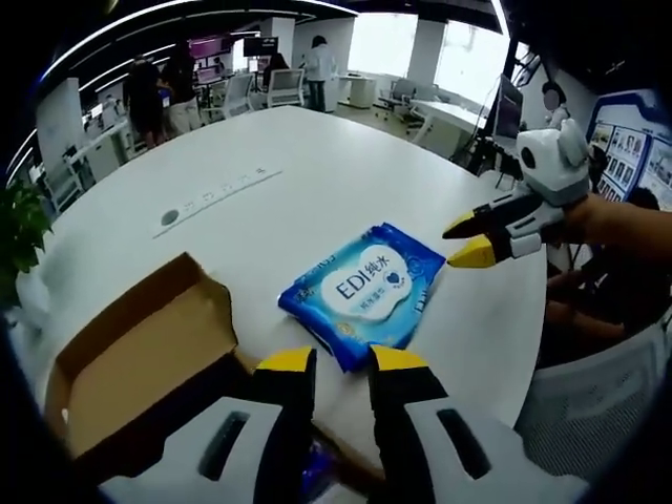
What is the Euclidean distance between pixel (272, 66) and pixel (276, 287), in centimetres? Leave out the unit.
348.2
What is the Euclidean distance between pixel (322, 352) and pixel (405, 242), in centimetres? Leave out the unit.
16.3
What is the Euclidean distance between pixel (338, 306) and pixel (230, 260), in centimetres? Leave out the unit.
16.4
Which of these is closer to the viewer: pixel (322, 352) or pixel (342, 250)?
pixel (322, 352)
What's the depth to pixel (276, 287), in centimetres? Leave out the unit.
25.3
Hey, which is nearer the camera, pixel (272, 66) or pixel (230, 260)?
pixel (230, 260)
